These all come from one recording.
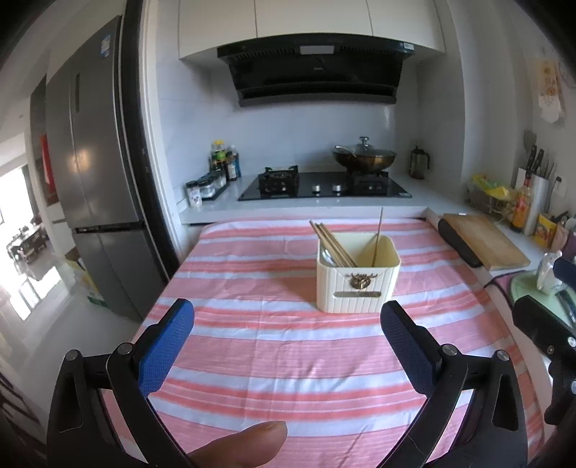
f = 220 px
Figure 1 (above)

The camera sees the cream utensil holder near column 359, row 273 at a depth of 383 millimeters.
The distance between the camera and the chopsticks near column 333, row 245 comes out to 475 millimeters.
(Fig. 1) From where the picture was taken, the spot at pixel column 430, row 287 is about 464 millimeters away.
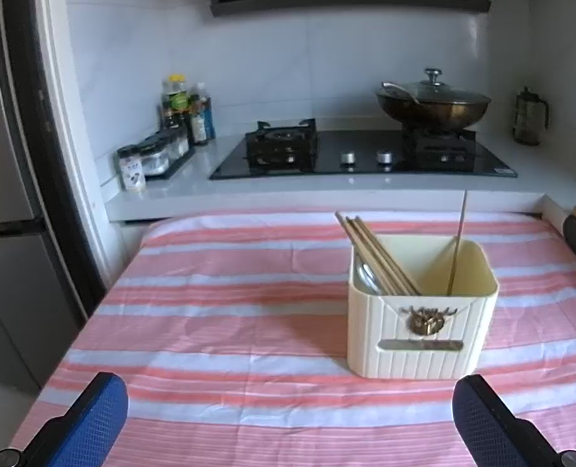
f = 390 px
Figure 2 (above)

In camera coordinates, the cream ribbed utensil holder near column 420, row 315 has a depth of 372 millimeters.
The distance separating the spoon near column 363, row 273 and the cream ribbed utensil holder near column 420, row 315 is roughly 103 millimeters.
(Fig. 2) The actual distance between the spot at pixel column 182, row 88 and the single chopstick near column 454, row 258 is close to 1083 millimeters.
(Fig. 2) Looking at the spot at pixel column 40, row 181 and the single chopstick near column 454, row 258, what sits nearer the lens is the single chopstick near column 454, row 258.
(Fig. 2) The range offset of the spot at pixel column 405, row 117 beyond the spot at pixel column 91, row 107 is 136 millimeters.
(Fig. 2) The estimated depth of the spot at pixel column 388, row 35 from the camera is 1148 millimeters.
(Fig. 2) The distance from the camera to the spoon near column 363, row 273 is 458 millimeters.
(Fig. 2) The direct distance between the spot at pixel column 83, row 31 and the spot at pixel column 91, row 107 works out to 195 millimeters.
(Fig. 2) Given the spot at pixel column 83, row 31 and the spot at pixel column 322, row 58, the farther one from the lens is the spot at pixel column 322, row 58.
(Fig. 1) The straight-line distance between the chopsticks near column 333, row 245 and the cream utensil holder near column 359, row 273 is 108 millimeters.
